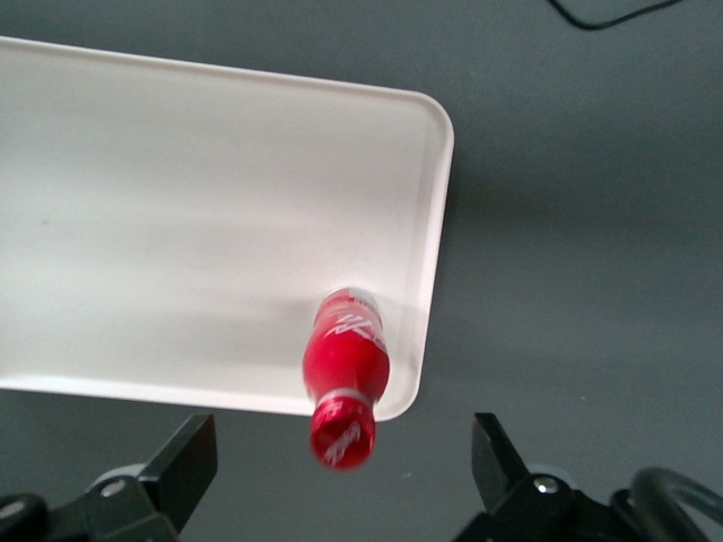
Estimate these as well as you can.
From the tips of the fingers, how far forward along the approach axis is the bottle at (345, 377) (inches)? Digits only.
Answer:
1.5
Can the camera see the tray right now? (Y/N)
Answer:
Y
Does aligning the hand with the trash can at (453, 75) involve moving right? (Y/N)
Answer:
no trash can in this image
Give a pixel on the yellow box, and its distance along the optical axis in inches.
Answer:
no yellow box visible
